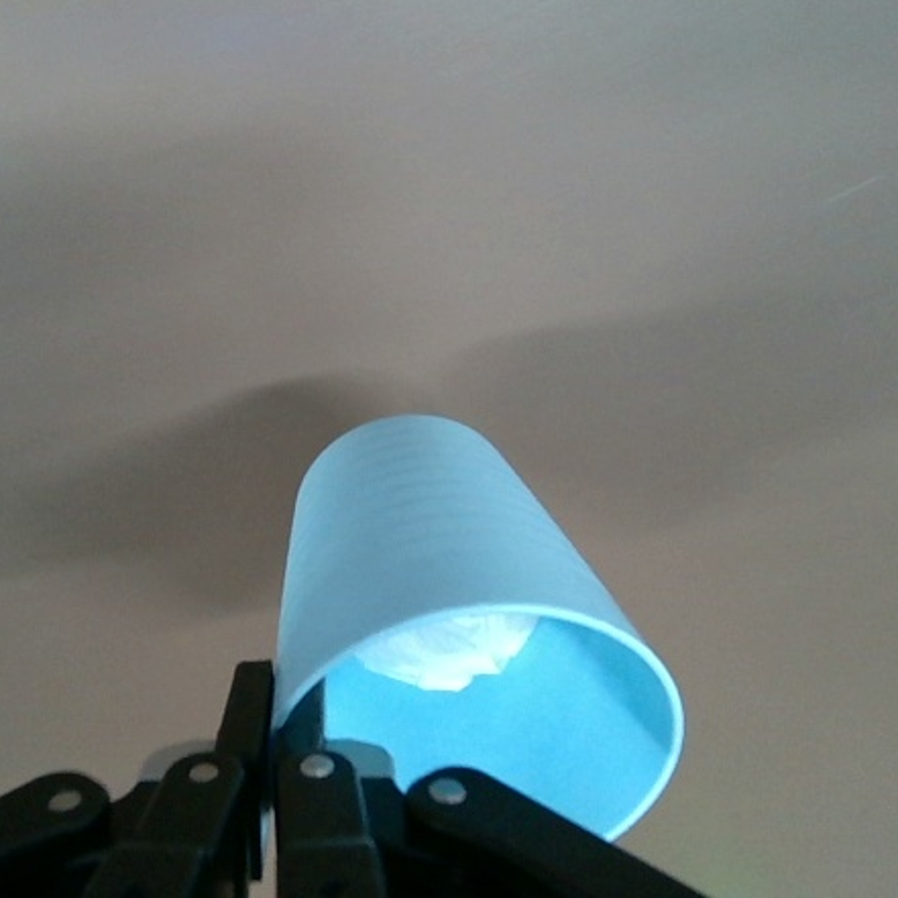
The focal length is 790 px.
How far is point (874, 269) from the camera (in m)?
0.247
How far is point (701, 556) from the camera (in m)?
0.292
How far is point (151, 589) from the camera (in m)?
0.288
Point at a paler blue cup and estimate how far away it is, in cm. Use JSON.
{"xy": [420, 530], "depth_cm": 14.3}
